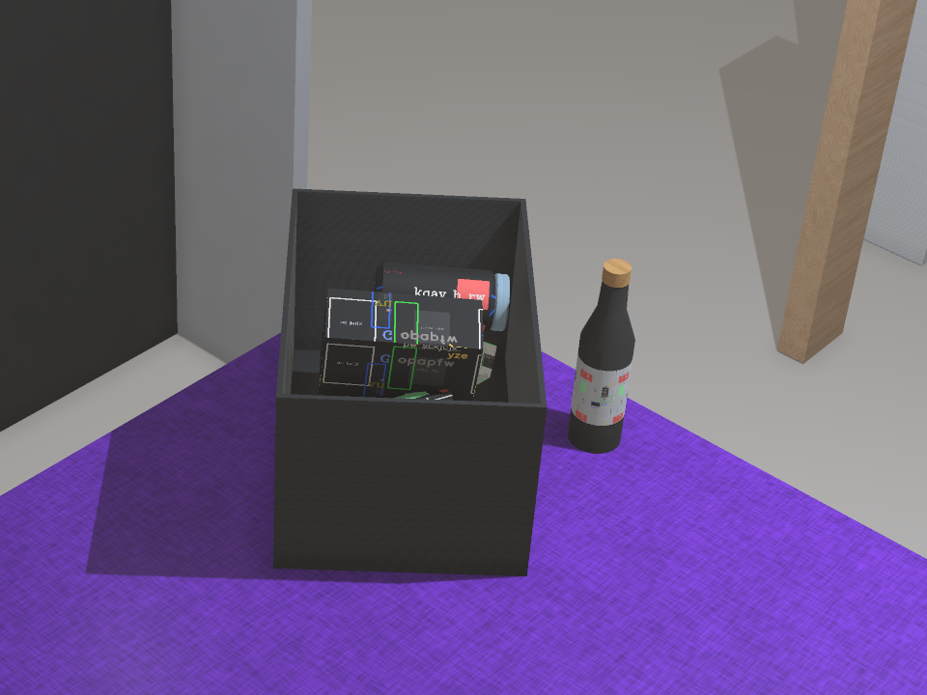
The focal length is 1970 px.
What is the distance between the camera and the box seen at 399,344? Measure in m. 1.98 m
How far are the bottle seen at 603,366 and the box seen at 399,344 from each other? Measure in m. 0.26 m
What's the distance between point 309,354 and point 826,694? Measure in m. 0.74 m
How far away from the viewer does the bottle seen at 603,366 sit? Measure in m. 2.13 m
Find the distance between point 511,308 and the camera. Measure in m. 2.27 m
distance camera point 389,318
Measure in m. 1.99 m
